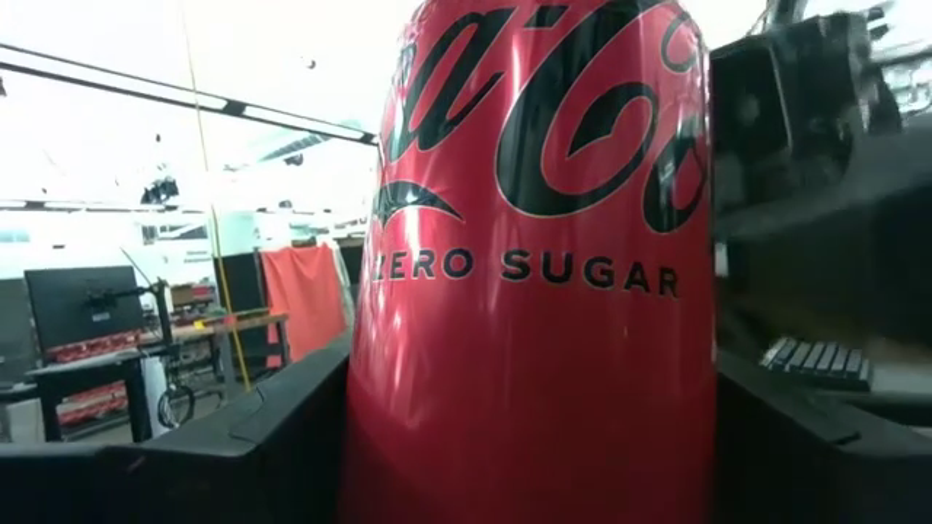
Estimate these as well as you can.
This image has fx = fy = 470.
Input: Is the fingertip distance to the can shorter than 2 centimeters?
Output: No.
